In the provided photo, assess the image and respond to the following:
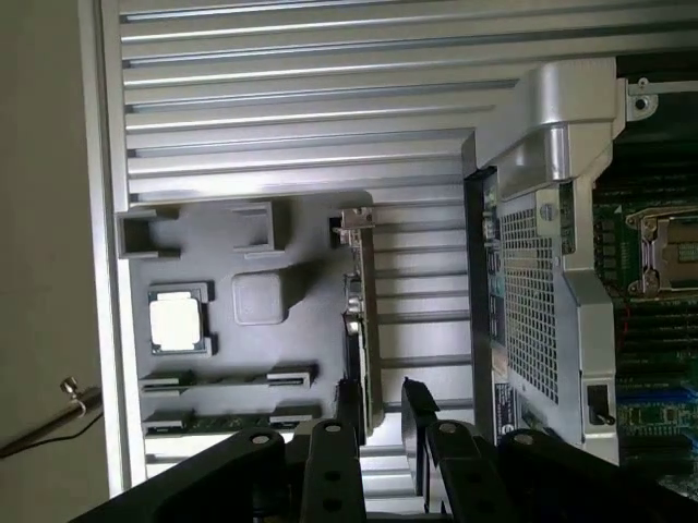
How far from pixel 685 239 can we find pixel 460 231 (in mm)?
181

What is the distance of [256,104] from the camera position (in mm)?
381

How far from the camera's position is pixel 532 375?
27.2cm

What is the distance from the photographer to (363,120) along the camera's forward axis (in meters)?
0.377

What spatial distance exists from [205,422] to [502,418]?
0.257 m

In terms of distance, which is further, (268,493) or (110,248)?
(110,248)

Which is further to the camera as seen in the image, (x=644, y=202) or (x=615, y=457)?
(x=644, y=202)

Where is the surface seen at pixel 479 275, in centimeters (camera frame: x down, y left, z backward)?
(0.7, -11.0, -36.1)

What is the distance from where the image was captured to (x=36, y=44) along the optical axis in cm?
125.3

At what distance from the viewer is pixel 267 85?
380 mm

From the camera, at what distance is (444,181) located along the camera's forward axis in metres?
0.375

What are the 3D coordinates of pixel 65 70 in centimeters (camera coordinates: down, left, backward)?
(-57.8, 83.1, -124.8)

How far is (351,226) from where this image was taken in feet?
0.990

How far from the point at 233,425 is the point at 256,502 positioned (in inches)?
11.70

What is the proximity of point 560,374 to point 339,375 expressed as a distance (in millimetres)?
189

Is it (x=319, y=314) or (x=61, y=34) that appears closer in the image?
(x=319, y=314)

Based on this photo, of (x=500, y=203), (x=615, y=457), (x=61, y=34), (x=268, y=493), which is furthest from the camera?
(x=61, y=34)

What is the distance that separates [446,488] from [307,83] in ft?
1.196

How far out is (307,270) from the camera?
0.372 meters

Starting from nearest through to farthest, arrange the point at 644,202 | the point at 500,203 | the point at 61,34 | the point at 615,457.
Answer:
the point at 615,457, the point at 500,203, the point at 644,202, the point at 61,34

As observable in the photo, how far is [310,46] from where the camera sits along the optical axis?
377 millimetres

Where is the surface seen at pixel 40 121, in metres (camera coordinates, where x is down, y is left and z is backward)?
(-0.431, 0.913, -1.260)

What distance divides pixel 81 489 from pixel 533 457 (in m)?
1.565
